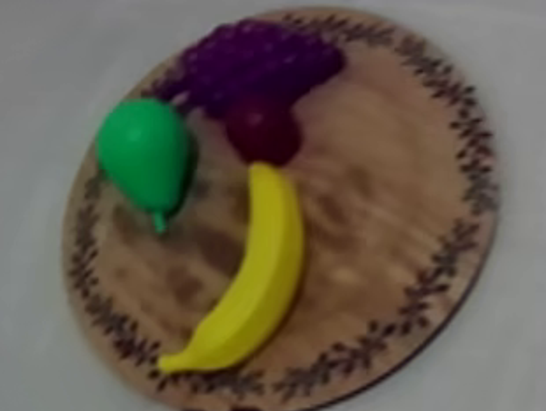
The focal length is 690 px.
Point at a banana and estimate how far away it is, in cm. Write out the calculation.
Pixel: (250, 281)
Edge pixels: (206, 371), (295, 185)
Apparent size = √((295 - 206)² + (371 - 185)²) = 206 px
Actual size ≈ 12.3 cm
Depth = focal length · actual size / apparent size = 690 · 12.3 / 206 = 41.2 cm
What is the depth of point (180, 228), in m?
0.460
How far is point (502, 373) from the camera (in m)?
0.348
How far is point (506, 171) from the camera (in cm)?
38.7
